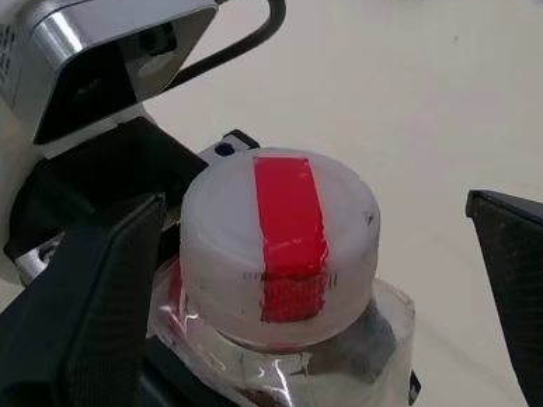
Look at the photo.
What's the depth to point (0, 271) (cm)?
Maybe 17.3 cm.
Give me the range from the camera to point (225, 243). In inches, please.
The camera is 3.9 in from point (225, 243).
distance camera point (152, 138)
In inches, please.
About 6.6 in.
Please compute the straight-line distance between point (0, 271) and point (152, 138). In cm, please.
It comes to 6.4 cm.
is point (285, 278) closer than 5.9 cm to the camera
no
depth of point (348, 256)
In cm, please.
It's about 9.9 cm away.
